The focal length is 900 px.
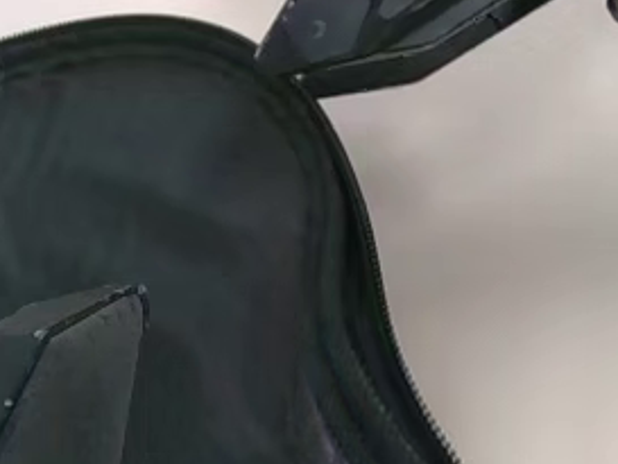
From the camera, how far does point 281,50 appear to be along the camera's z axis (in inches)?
6.66

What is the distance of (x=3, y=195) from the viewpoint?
0.707 feet

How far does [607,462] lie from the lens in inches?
7.30

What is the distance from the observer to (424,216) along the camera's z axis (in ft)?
0.781

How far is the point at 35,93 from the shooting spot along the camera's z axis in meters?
0.246

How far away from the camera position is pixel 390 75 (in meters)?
0.173

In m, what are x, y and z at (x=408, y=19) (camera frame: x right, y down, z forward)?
(0.018, -0.039, 0.161)

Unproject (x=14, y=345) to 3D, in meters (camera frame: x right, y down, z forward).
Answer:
(-0.025, 0.010, 0.077)

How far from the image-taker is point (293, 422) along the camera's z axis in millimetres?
177

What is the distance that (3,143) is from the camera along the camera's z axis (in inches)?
9.37

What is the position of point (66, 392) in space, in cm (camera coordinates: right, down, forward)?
(-2.1, 1.4, 7.9)

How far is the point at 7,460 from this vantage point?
0.067 metres
